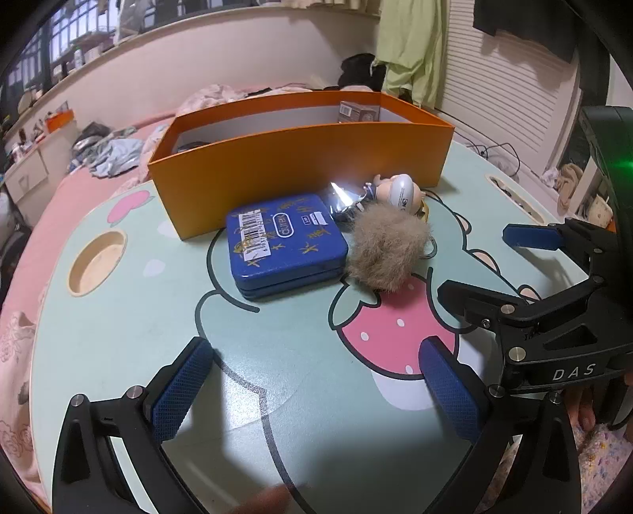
**Question:** How much deeper does the spot at (251,218) sit in the image than the spot at (438,417)? Roughly is fine.
**Answer:** Close to 6 centimeters.

**Question:** I'm trying to figure out if the spot at (282,194) or the spot at (323,424) is closer to the camera. Which?
**Answer:** The spot at (323,424) sits closer.

**Question:** Does the camera see the spot at (494,351) at a greater distance than the spot at (187,424)? Reply YES or NO.
**Answer:** YES.

**Question:** Where along the depth axis is the spot at (304,390), counting from the camera? Roughly is fine.
**Answer:** Around 10 centimeters.

